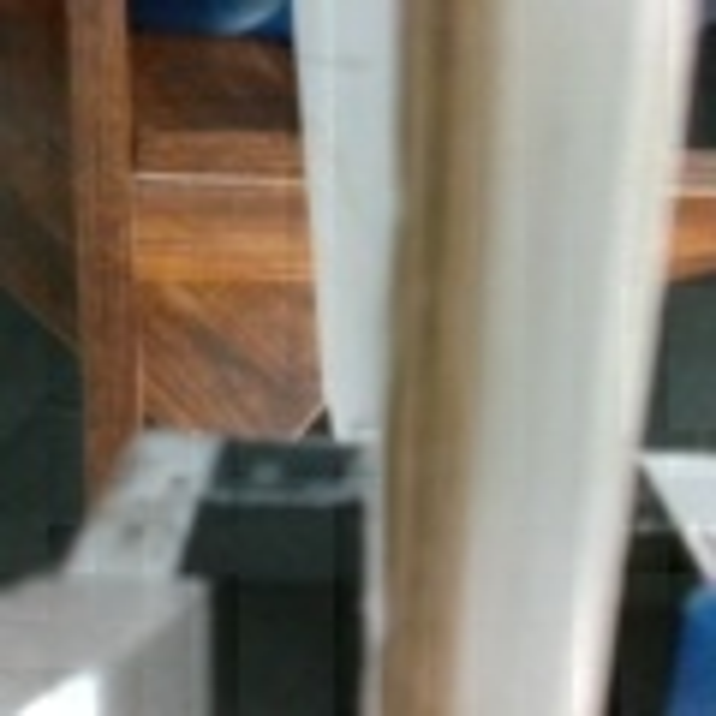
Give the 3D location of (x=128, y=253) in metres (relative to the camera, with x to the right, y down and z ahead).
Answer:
(-0.059, -0.030, 0.208)

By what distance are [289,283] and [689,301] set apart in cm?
46.5

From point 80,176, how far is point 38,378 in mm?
458

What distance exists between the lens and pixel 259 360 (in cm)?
36.3

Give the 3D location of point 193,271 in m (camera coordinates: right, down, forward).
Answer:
(-0.072, -0.043, 0.339)

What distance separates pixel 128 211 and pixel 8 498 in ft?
1.563

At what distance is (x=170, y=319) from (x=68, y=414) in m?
0.311

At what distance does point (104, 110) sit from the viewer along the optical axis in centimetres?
20.8

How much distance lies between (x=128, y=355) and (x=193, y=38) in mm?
214

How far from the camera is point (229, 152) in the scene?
21.4 cm

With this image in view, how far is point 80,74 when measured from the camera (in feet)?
0.679

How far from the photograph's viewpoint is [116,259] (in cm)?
20.6

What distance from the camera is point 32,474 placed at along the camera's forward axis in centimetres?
62.6

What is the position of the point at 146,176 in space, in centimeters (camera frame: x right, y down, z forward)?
(-5.5, -4.8, 20.9)

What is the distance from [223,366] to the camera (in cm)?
35.9

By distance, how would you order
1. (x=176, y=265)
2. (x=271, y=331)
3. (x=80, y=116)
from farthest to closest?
1. (x=271, y=331)
2. (x=176, y=265)
3. (x=80, y=116)

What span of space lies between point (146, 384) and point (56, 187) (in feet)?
0.271

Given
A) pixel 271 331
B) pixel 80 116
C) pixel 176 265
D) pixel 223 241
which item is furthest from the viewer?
pixel 271 331

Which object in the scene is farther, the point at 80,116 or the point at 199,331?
the point at 199,331

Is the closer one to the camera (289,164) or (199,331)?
(289,164)

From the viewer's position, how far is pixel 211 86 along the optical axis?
14.61 inches

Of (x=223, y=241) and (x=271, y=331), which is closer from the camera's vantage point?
(x=223, y=241)

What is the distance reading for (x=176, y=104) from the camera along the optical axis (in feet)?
1.201
